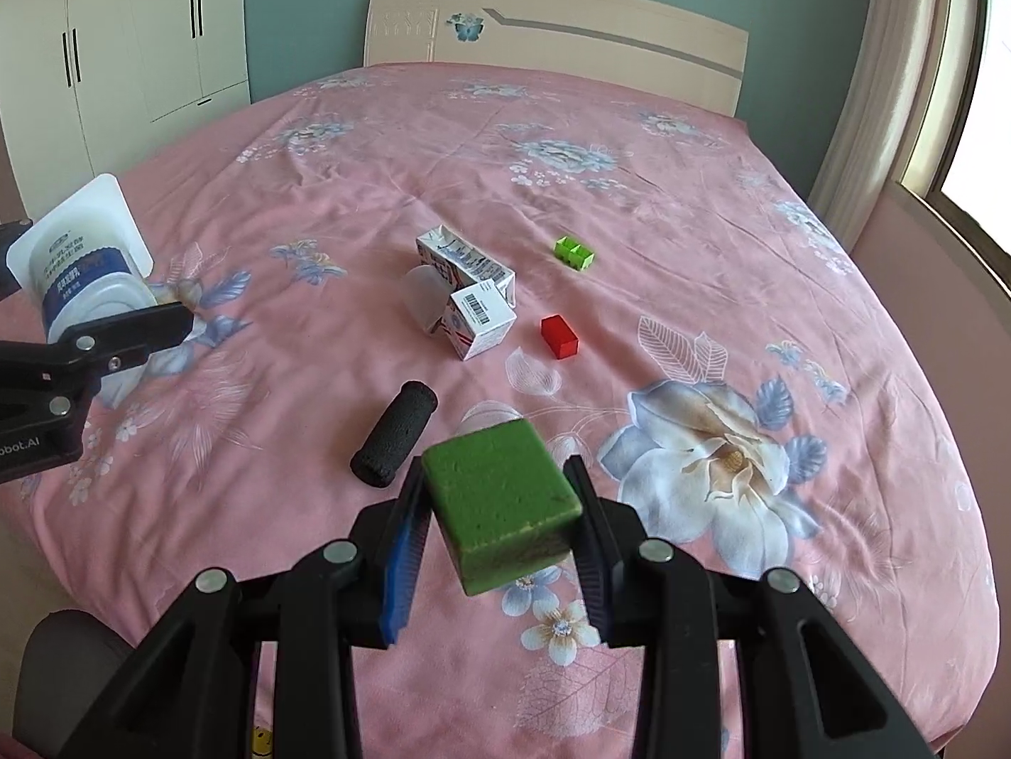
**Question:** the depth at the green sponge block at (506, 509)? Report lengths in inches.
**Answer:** 3 inches

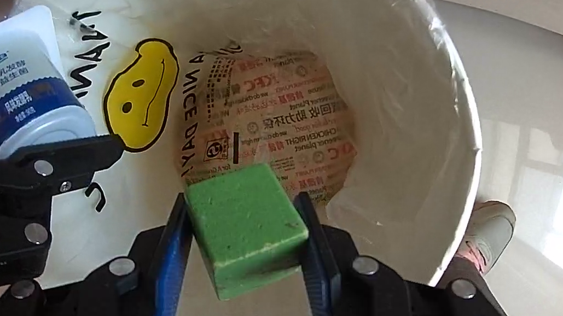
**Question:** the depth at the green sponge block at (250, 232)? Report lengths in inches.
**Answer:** 4 inches

